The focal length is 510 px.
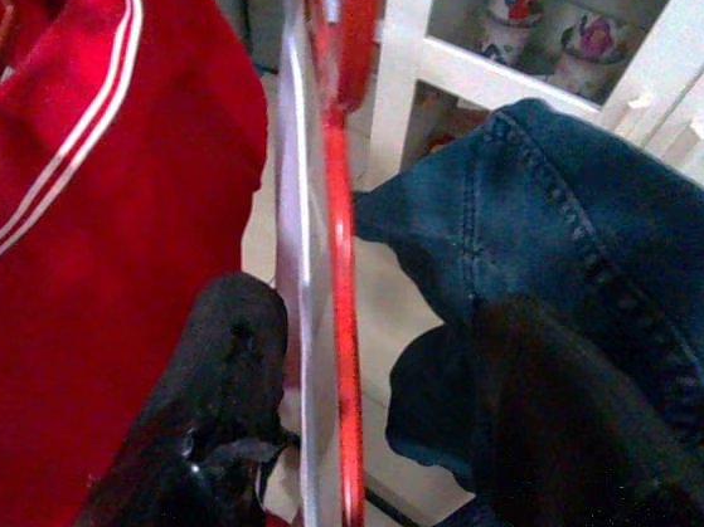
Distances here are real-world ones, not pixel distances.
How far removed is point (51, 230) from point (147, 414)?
0.16 meters

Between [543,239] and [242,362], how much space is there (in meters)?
0.15

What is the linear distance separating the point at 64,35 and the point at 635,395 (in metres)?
0.23

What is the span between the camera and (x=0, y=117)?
17.3 centimetres

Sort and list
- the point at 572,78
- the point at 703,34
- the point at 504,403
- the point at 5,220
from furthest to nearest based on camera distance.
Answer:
the point at 572,78 > the point at 703,34 > the point at 5,220 > the point at 504,403

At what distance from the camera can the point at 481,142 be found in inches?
9.09

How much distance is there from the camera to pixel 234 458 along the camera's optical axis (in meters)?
0.06

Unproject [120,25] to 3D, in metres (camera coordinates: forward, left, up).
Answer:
(0.203, 0.095, 0.097)

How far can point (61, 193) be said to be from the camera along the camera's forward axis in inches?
7.62

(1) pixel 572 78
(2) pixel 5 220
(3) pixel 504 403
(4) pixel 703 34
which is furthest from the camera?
(1) pixel 572 78

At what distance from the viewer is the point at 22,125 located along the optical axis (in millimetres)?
179

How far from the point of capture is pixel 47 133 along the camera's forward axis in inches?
7.34

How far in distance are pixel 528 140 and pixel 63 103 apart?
18.2 centimetres

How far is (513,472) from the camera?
84 millimetres

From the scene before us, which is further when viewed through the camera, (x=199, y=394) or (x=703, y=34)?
(x=703, y=34)

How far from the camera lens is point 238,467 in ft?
0.21

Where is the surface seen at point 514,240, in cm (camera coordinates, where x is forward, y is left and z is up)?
(20.4, -6.5, 0.9)

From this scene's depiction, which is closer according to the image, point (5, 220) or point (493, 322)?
point (493, 322)

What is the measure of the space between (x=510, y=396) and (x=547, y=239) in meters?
0.12

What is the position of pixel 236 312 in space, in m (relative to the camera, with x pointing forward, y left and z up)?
(0.078, 0.018, -0.008)

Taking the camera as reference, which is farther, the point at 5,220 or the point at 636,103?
the point at 636,103

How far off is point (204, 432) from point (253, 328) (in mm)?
20

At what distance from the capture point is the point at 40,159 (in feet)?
0.60
